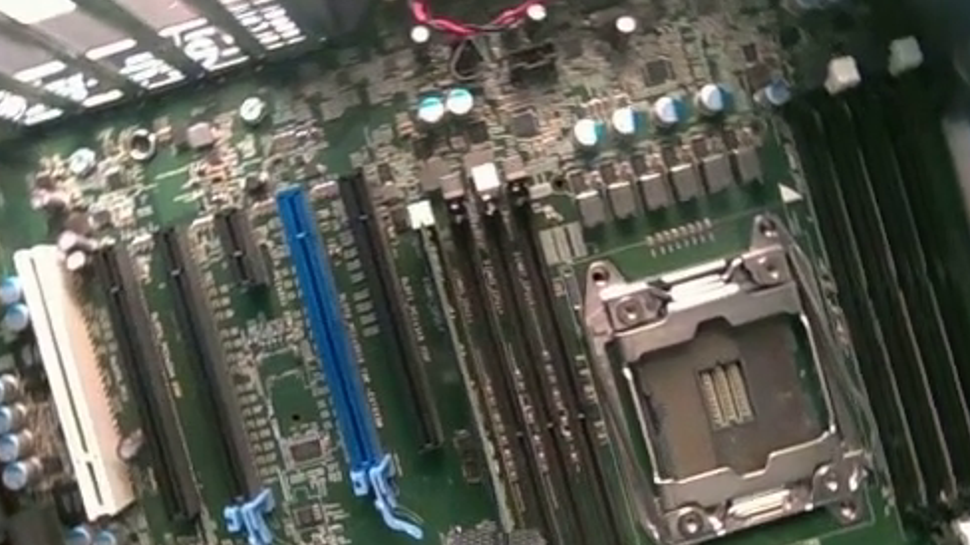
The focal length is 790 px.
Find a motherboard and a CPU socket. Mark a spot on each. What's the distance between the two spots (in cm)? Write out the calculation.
Motherboard: pixel (589, 301), depth ≈ 25.3 cm
CPU socket: pixel (730, 430), depth ≈ 25.1 cm
Difference across the image ≈ 6.1 cm
Depth difference = 25.3 − 25.1 = 0.2 cm
Total distance = √(difference across the image² + depth difference²) = √(6.1² + 0.2²) = 6.1 cm
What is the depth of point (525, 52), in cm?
24.5
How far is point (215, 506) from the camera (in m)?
0.255
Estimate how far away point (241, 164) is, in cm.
25.6
